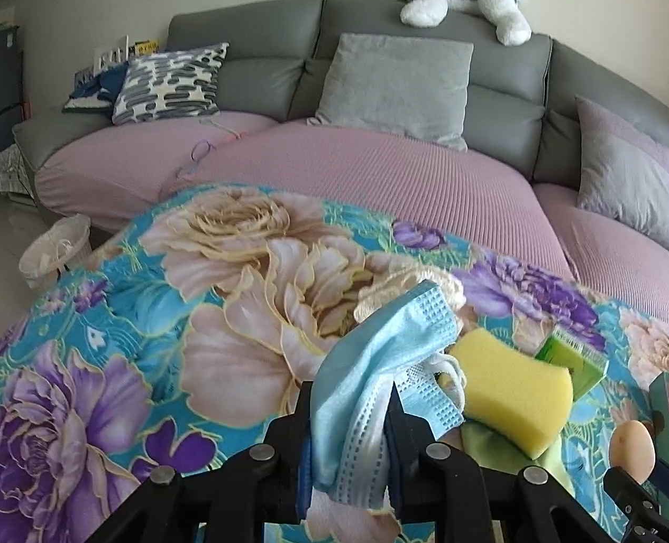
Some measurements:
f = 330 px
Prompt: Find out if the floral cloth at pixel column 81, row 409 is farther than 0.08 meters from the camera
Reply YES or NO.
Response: YES

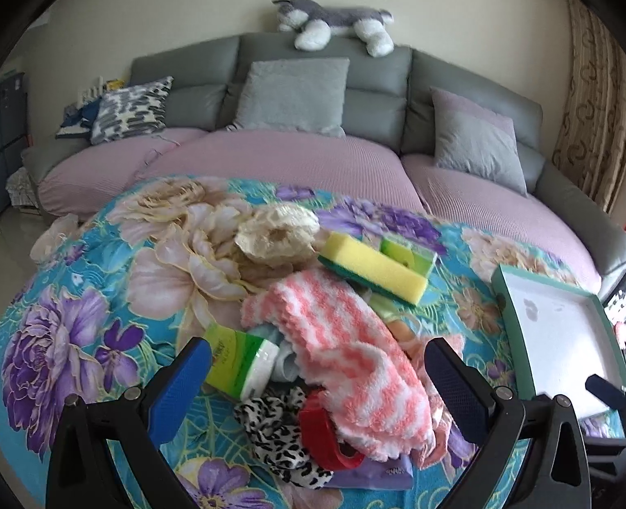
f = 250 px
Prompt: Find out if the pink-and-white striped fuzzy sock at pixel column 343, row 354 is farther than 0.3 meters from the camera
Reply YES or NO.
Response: NO

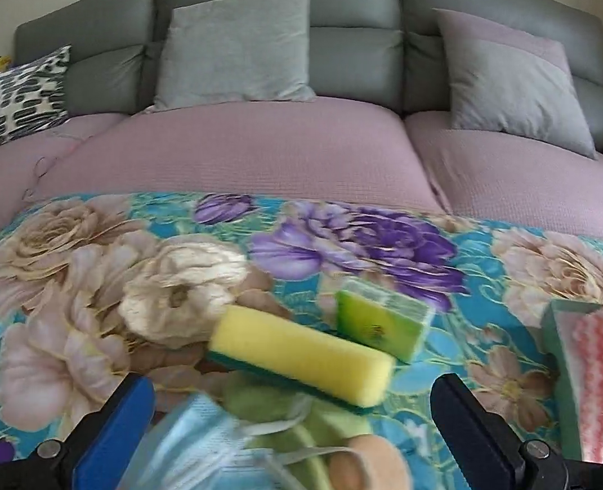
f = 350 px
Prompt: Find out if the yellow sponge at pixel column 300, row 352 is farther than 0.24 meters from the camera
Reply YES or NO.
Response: NO

